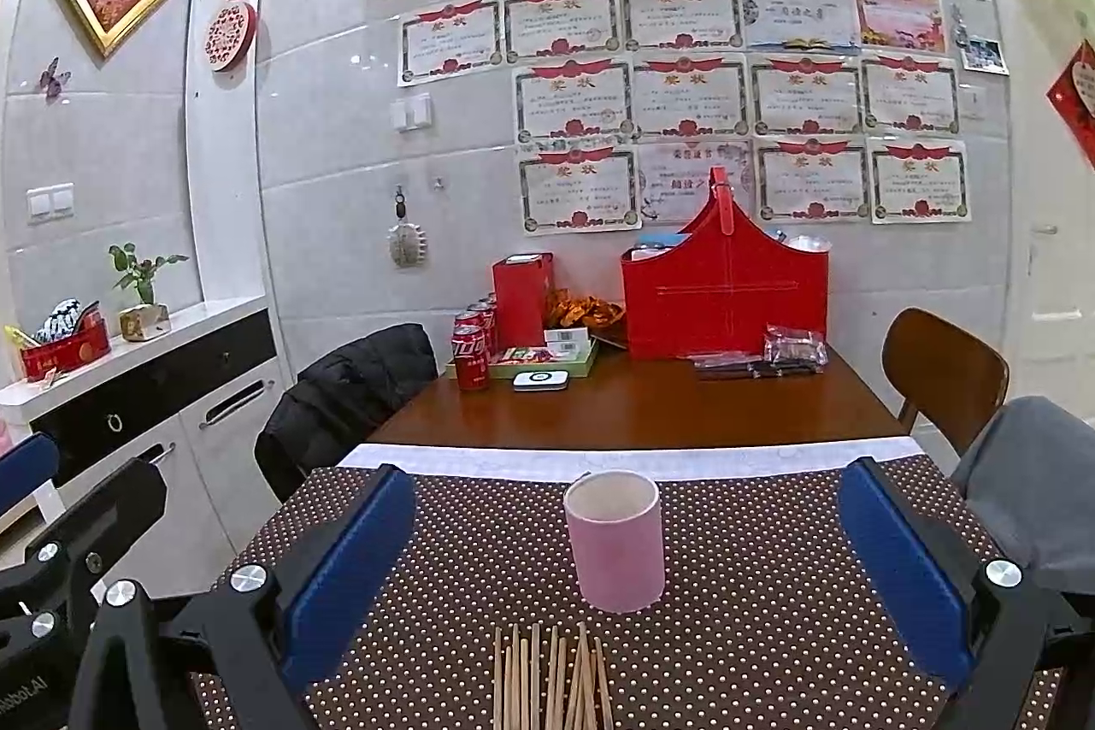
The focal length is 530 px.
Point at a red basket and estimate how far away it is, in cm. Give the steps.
Pixel: (723, 295)
Opposite edges: (622, 266), (829, 256)
Size in the image = sqrt((829 - 622)**2 + (266 - 256)**2) = 207 px
True size ~ 40.7 cm
Depth = focal length * true size / size in the image = 530 * 40.7 / 207 = 104.2 cm
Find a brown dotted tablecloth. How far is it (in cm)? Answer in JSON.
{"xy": [753, 688], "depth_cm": 31.9}
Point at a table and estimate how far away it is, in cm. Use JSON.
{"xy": [650, 402], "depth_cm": 86.7}
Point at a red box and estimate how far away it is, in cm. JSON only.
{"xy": [522, 299], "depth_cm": 110.8}
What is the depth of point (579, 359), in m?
1.04
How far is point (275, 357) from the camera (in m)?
1.32
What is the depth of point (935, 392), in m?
0.86
